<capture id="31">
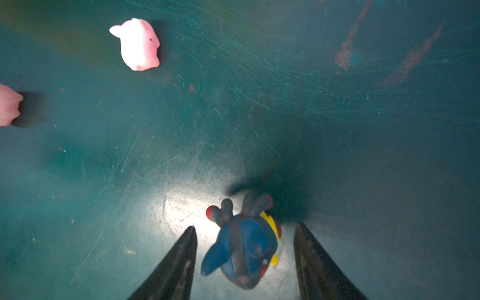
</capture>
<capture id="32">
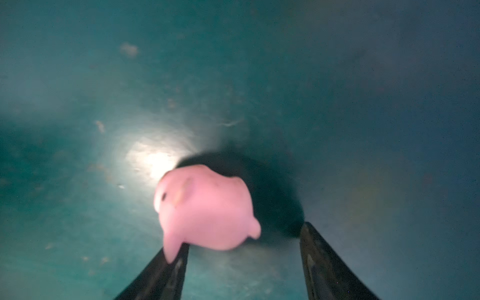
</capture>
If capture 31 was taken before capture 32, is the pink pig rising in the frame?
No
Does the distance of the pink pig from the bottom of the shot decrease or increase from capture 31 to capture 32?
Decrease
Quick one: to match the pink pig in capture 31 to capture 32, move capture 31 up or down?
Down
